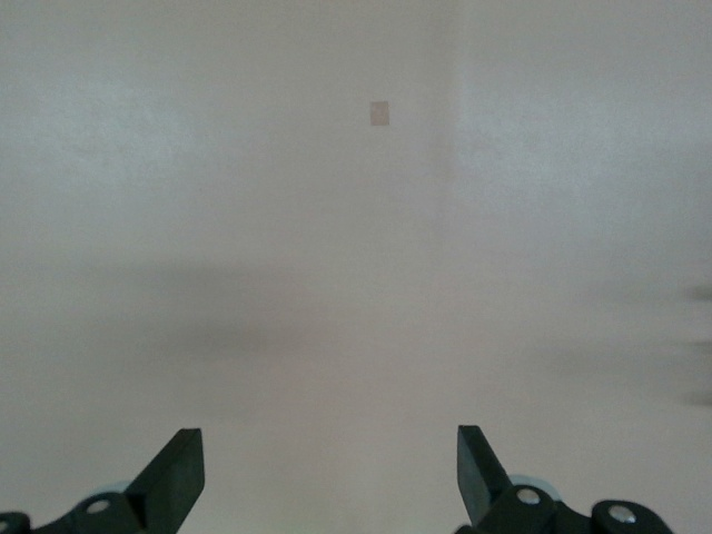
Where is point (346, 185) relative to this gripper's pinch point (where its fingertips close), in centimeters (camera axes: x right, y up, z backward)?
(-0.6, 17.3, -39.0)

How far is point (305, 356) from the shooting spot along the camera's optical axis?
59.6 centimetres

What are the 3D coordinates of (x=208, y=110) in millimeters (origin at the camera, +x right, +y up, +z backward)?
(-190, 203, -540)

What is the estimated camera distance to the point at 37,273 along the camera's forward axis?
1.907ft

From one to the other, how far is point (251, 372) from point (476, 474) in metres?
0.520

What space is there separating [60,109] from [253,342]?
38.6 cm

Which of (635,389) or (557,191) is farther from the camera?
(635,389)

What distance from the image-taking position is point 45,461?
24.81 inches

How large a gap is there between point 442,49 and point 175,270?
44.4cm

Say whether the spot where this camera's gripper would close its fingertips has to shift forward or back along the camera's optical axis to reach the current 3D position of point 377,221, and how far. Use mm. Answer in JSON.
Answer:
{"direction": "forward", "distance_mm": 398}

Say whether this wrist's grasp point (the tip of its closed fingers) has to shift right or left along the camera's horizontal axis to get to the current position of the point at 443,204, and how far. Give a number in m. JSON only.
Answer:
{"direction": "right", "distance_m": 0.118}

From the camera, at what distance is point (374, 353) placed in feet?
1.948

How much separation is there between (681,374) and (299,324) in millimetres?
532

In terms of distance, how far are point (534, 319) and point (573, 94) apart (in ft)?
0.956

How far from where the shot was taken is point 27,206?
1.854 ft

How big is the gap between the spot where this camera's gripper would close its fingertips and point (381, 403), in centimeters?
46.0

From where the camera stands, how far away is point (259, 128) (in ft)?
1.783

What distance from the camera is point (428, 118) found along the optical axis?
0.538 metres

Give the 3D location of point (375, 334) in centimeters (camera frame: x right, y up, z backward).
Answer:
(2.2, -8.5, -58.9)

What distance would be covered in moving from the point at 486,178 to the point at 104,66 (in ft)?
1.642

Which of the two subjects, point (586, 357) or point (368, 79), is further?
point (586, 357)

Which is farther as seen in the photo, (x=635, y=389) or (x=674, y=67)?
(x=635, y=389)

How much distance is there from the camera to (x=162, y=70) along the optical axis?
533 millimetres

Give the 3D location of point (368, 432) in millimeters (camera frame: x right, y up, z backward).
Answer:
(13, -229, -614)

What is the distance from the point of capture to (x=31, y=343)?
59.9 centimetres
